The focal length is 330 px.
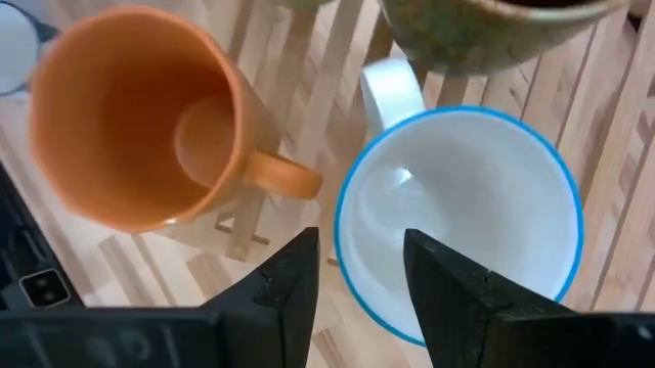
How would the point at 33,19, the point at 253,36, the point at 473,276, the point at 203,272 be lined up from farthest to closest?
the point at 203,272, the point at 33,19, the point at 253,36, the point at 473,276

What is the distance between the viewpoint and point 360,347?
0.35 meters

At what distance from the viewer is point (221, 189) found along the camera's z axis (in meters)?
0.13

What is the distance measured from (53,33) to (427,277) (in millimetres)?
420

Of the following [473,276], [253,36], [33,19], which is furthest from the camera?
[33,19]

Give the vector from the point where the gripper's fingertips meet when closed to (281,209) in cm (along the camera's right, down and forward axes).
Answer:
(-4.5, -0.3, 11.4)

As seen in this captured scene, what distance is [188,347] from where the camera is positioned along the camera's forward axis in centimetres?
3.5

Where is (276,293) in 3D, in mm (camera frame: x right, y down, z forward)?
(-11, 21, 64)

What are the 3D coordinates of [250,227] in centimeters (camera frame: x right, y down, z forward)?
(-5.7, 2.8, 22.5)

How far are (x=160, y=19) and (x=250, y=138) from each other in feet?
0.18

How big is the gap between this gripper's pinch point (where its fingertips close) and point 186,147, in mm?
152

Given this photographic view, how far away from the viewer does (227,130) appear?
0.687ft

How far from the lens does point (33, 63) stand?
30.0cm

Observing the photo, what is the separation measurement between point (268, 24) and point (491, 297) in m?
0.22

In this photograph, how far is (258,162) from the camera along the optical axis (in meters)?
0.14

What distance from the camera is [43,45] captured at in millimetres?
301

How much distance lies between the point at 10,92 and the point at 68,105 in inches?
10.07

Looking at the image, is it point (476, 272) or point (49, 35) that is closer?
point (476, 272)

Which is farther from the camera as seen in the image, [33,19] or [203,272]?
[203,272]

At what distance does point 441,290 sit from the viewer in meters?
0.08

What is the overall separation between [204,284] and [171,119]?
0.866 feet

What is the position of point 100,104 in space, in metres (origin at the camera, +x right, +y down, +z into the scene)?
(-0.106, -0.037, 0.150)

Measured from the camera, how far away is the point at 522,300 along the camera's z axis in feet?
0.20

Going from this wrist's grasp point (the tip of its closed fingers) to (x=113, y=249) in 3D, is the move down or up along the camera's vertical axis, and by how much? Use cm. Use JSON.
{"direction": "down", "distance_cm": 6.3}

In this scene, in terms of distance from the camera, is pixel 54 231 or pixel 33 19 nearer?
pixel 33 19

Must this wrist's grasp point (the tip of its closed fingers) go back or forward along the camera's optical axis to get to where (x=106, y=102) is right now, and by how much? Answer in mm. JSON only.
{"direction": "forward", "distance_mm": 43}

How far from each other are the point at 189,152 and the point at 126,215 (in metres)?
0.08
